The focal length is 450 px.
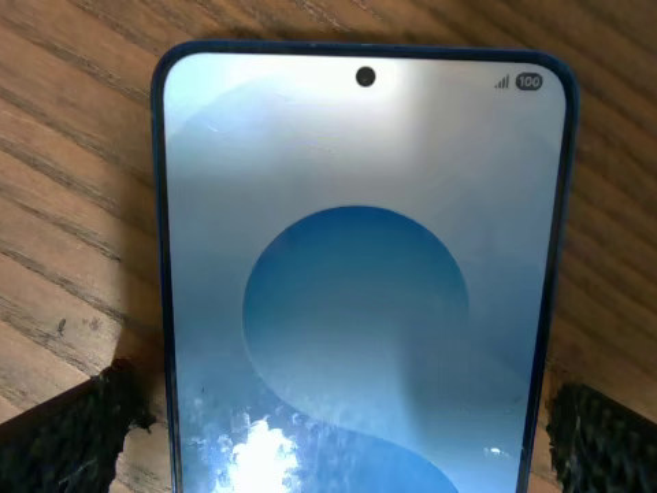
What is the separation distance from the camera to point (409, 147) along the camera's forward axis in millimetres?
81

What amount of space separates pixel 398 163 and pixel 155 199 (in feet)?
0.151

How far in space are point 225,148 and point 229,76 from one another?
0.013 meters

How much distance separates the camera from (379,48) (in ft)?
0.261

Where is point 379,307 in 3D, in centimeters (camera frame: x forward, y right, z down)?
(8.7, 1.0, 1.2)

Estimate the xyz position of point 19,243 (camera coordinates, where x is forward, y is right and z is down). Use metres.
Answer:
(0.092, -0.063, -0.001)

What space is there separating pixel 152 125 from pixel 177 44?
1.6 cm

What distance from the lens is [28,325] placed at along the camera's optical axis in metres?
0.095

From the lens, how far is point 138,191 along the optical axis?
0.089 metres

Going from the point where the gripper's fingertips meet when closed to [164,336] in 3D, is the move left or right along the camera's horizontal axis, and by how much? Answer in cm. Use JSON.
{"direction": "left", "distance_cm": 3.5}

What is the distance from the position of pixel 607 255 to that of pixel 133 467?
115 mm

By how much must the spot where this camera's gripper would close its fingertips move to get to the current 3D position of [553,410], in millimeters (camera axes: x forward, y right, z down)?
(0, 47, 2)

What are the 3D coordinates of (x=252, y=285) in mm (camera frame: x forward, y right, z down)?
(87, -15, 8)

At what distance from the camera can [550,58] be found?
0.261ft

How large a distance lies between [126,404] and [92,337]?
0.054 feet

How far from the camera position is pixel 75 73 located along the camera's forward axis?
84 millimetres

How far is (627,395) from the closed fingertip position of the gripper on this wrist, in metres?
0.066

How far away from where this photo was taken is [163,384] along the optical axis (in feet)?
0.322

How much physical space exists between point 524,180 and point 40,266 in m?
0.098

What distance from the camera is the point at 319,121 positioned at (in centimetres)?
8.0

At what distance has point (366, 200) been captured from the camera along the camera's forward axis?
0.273 ft
